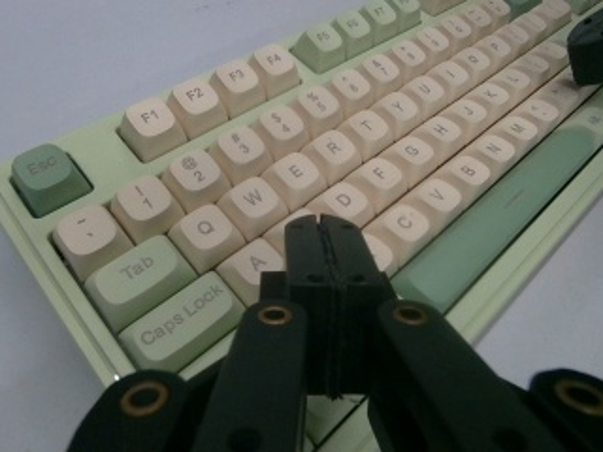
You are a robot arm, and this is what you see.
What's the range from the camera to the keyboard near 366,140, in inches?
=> 6.2
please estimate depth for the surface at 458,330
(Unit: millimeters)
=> 126
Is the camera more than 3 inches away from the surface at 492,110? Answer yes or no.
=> yes
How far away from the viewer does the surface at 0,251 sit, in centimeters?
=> 14.4
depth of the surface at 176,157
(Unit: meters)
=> 0.142
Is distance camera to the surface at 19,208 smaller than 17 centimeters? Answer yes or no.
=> yes
